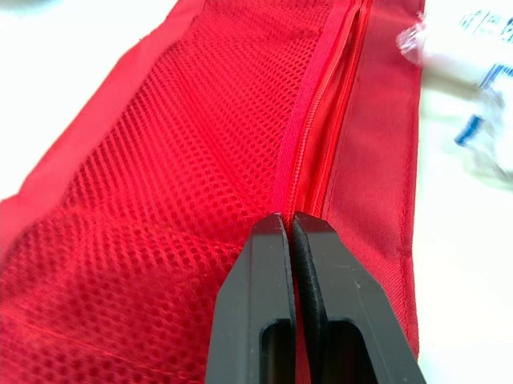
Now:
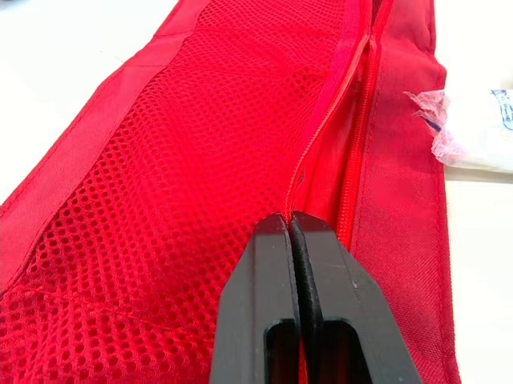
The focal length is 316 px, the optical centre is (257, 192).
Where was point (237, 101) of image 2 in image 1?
[237, 62]
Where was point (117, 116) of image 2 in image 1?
[135, 78]
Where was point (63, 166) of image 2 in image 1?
[92, 119]
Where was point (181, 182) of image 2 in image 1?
[188, 126]
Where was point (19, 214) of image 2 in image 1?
[59, 156]
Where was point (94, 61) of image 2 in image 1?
[114, 37]
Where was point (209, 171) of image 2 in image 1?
[212, 117]
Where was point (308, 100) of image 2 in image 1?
[298, 58]
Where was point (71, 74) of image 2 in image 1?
[95, 49]
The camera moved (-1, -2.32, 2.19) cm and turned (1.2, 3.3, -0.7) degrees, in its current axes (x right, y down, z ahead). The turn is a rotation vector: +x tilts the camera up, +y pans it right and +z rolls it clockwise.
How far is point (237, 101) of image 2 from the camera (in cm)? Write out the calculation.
Same point in image 1: (237, 62)
Lens distortion: small
Corrected for the turn = (237, 62) rotated by (-1.2, -3.3, 0.7) degrees = (220, 69)
Disparity in y = 69 − 101 = -32 px
Pixels from centre = 69 − 192 = -123 px
Depth = (focal length × move down − pixels from centre × move ahead) / disparity = (316 × (-2.32) − (-123) × 2.19) / (-32) = (-733.12 − (-269.37)) / (-32) = -463.75 / (-32) = 14.5 cm
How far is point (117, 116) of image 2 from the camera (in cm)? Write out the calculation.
Same point in image 1: (135, 78)
Lens distortion: small
Corrected for the turn = (135, 78) rotated by (-1.2, -3.3, 0.7) degrees = (116, 81)
Disparity in y = 81 − 116 = -35 px
Pixels from centre = 81 − 192 = -111 px
Depth = (focal length × move down − pixels from centre × move ahead) / disparity = (316 × (-2.32) − (-111) × 2.19) / (-35) = (-733.12 − (-243.09)) / (-35) = -490.03 / (-35) = 14.0 cm
